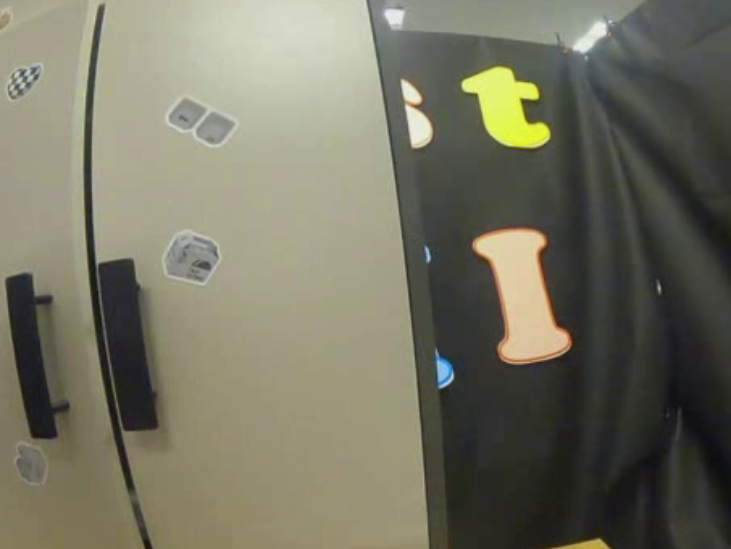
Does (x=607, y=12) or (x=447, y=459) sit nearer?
(x=447, y=459)

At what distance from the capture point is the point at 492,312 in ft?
3.38

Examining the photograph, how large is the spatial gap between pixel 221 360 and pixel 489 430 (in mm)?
740

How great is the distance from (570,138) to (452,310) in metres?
0.65

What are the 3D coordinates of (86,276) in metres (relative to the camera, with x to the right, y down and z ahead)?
(-0.240, -0.007, 0.396)

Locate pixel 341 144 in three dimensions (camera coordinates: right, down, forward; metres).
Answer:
(-0.018, -0.120, 0.400)

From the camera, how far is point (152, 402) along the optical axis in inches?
14.76

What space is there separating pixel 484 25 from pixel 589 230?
0.87 metres

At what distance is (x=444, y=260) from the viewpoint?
3.408ft

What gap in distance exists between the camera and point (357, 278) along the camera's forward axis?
0.40m

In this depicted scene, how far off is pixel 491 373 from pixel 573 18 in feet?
4.31

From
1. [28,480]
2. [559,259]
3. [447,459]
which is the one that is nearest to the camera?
[28,480]

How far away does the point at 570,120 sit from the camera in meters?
1.24

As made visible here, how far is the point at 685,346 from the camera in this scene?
0.95 m

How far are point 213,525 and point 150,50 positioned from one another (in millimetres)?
493

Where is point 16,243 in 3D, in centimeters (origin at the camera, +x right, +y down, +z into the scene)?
(-32.3, -5.0, 39.9)

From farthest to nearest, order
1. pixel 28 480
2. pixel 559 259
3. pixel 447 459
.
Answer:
pixel 559 259
pixel 447 459
pixel 28 480

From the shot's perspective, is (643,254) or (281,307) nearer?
(281,307)

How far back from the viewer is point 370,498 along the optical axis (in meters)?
0.39

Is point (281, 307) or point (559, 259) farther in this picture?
point (559, 259)

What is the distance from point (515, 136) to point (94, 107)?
101.4 cm

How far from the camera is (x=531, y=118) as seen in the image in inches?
47.70

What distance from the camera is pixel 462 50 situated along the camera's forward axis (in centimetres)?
124.4
